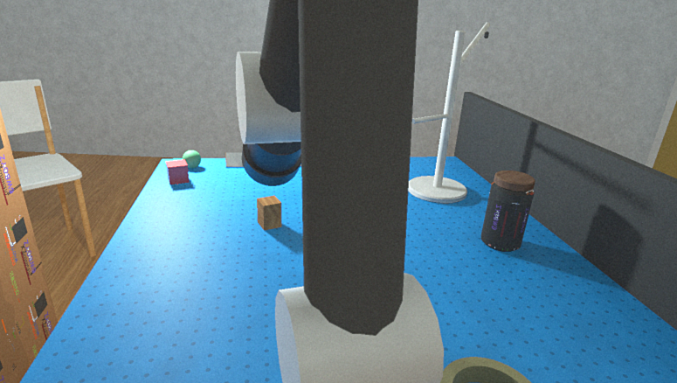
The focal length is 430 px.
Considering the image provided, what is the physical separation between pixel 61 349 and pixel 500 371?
0.489m

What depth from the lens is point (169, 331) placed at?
1.704 feet

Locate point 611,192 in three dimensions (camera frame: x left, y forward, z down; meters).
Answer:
(-0.426, 0.670, 0.002)

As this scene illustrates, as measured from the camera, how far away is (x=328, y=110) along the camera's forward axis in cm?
24.7

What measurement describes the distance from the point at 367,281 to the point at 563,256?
58.5cm

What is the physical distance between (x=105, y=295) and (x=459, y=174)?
2.679 feet

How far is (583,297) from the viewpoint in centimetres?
62.3

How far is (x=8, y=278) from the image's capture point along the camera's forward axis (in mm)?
1000

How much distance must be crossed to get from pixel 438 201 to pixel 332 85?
701 mm

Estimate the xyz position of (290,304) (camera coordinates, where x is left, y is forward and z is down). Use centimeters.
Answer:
(3.3, 29.3, 7.7)

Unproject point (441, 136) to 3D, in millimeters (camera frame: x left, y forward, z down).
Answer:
(-220, 911, -116)

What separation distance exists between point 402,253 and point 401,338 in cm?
5.8

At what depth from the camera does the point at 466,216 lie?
856 millimetres

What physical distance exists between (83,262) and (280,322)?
7.410ft

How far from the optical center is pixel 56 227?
249.5cm

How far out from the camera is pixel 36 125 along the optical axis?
221.5 centimetres

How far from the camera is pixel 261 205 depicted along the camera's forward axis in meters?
0.753

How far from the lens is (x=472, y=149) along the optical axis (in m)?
1.115
